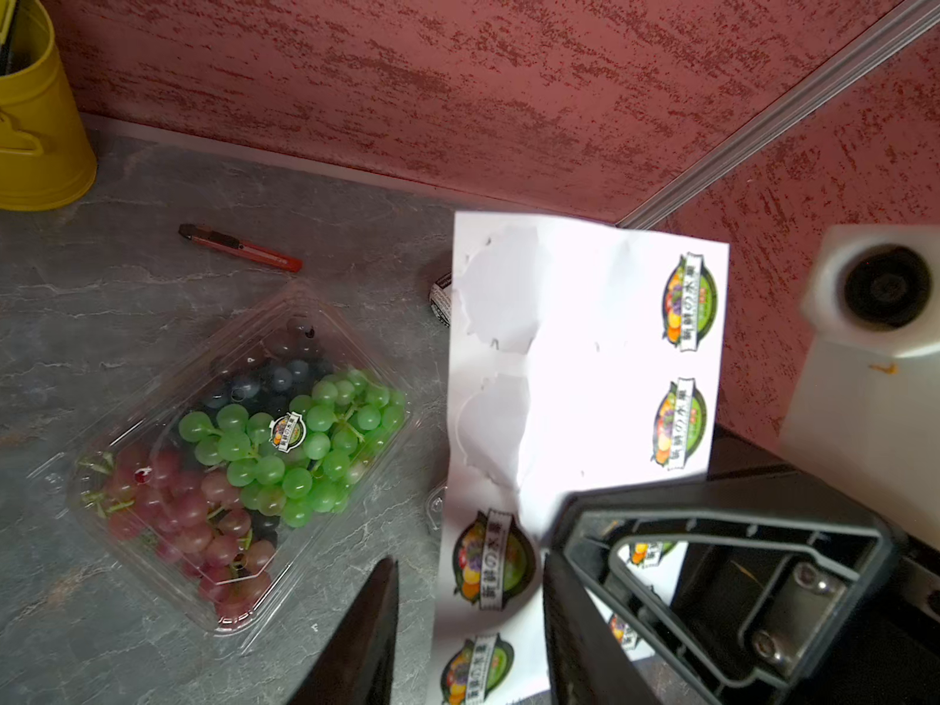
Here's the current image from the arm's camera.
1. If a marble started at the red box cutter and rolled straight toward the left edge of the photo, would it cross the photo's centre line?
no
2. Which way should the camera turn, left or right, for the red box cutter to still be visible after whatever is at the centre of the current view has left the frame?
left
